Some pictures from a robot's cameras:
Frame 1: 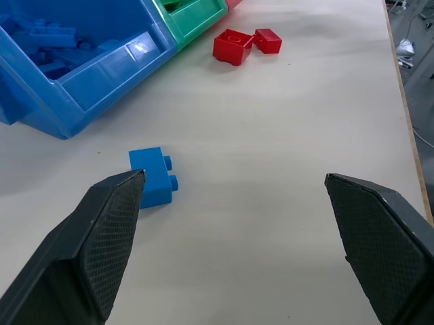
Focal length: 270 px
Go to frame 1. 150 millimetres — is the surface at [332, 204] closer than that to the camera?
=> Yes.
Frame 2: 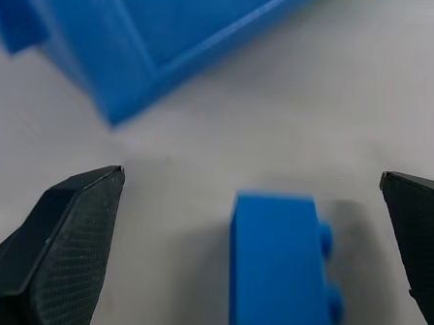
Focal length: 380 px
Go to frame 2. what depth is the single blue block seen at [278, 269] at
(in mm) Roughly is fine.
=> Roughly 83 millimetres.
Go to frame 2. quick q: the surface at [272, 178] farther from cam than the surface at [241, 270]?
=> Yes.
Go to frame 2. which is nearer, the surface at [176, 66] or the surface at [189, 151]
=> The surface at [176, 66].
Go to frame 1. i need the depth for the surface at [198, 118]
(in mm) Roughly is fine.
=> Roughly 211 millimetres.
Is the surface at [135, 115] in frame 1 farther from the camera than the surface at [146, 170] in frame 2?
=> Yes.
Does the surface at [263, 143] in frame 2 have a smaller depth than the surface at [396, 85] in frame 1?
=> Yes.
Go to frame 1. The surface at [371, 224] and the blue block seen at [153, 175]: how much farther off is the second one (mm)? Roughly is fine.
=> Roughly 73 millimetres.
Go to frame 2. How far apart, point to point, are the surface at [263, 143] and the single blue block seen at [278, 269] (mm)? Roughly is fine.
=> Roughly 49 millimetres.
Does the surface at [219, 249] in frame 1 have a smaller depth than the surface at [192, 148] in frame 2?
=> No.
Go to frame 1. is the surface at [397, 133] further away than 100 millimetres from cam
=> Yes.
